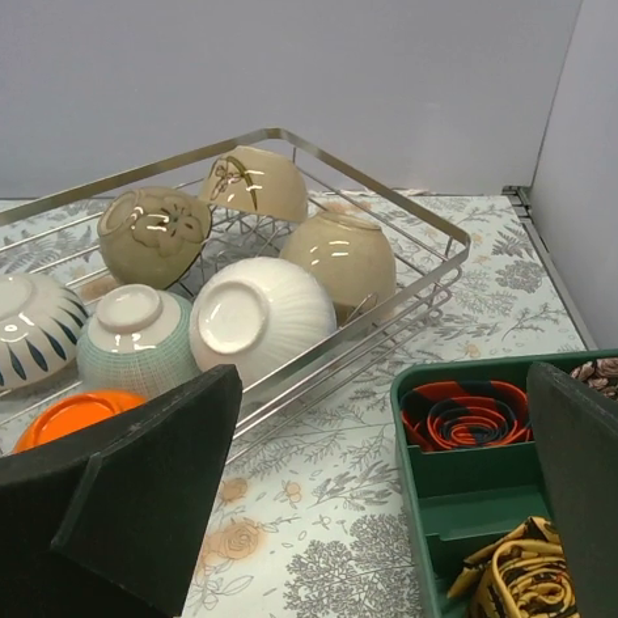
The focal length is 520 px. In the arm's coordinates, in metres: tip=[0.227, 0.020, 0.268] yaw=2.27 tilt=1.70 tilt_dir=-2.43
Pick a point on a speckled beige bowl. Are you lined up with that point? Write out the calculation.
Speckled beige bowl: at (155, 228)
Where the gripper would land if lowered straight down: below the image
Error right in the image ≈ -0.196 m
Error up in the image ≈ 0.278 m
Image right, in the arm's axes = (cos(yaw), sin(yaw)) = (cos(2.27), sin(2.27)) = (-0.644, 0.765)
Image up, in the arm's axes = (-sin(yaw), cos(yaw)) = (-0.765, -0.644)
Move = error right × image right + error up × image up = -0.196 × (-0.644, 0.765) + 0.278 × (-0.765, -0.644) = (-0.086, -0.329) m
Goal = tip + move = (0.227, 0.020) + (-0.086, -0.329) = (0.141, -0.309) m
Distance to move = √((-0.086)² + (-0.329)²) = 0.340 m
Lined up (within 0.02 m)? 0.340 ≥ 0.02, so no
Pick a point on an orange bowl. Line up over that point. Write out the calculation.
Orange bowl: at (79, 411)
Where the gripper would land if lowered straight down: below the image
Error right in the image ≈ -0.197 m
Error up in the image ≈ 0.106 m
Image right, in the arm's axes = (cos(yaw), sin(yaw)) = (cos(2.27), sin(2.27)) = (-0.644, 0.765)
Image up, in the arm's axes = (-sin(yaw), cos(yaw)) = (-0.765, -0.644)
Move = error right × image right + error up × image up = -0.197 × (-0.644, 0.765) + 0.106 × (-0.765, -0.644) = (0.046, -0.219) m
Goal = tip + move = (0.227, 0.020) + (0.046, -0.219) = (0.273, -0.199) m
Distance to move = √(0.046² + (-0.219)²) = 0.224 m
Lined up before the move (within 0.02 m)? 0.224 ≥ 0.02, so no
